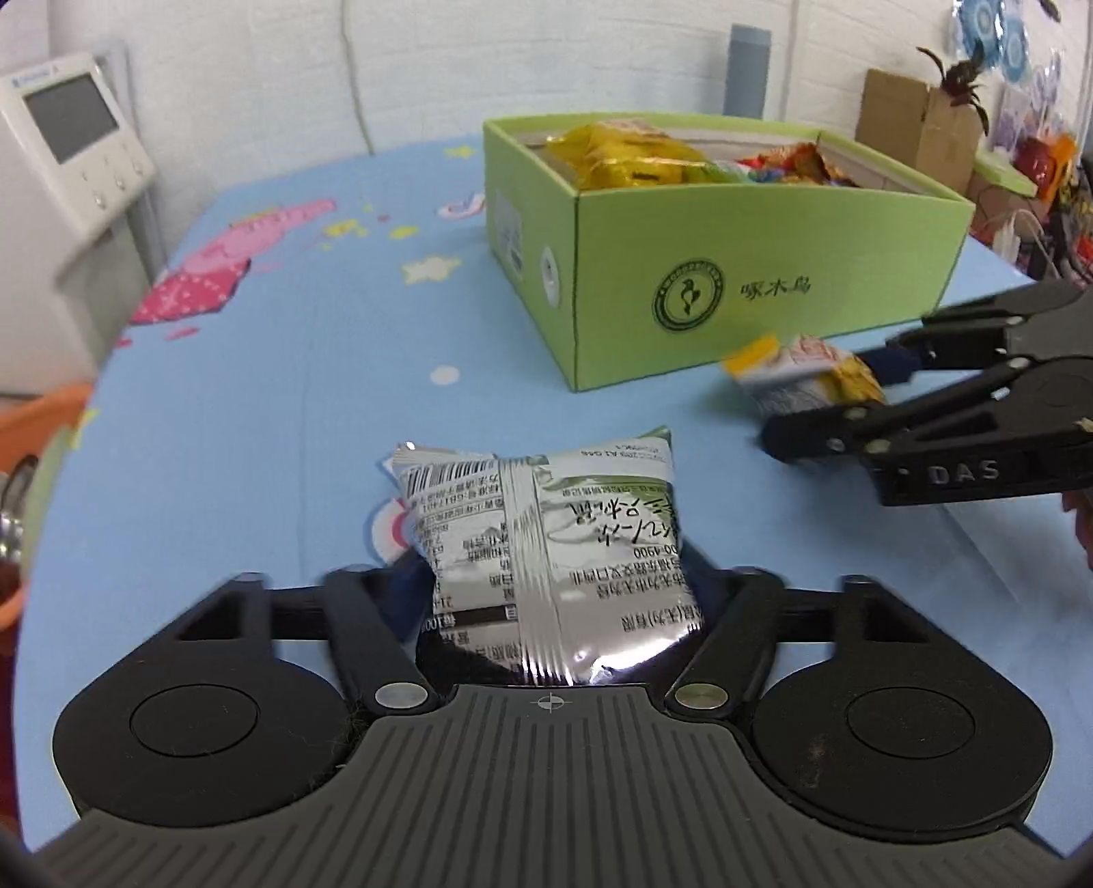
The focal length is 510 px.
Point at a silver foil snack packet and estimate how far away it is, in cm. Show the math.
Pixel: (552, 556)
Edges: (432, 568), (678, 553)
Apparent size = sqrt((678 - 432)^2 + (568 - 553)^2) = 246 px
Actual size ≈ 6.0 cm
Distance = focal length * actual size / apparent size = 510 * 6.0 / 246 = 12.4 cm
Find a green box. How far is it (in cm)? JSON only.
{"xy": [609, 272], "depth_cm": 18.6}
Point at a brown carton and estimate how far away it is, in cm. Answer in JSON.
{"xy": [908, 118], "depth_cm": 62.7}
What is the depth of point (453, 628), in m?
0.106
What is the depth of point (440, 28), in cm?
47.6
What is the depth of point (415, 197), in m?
0.416
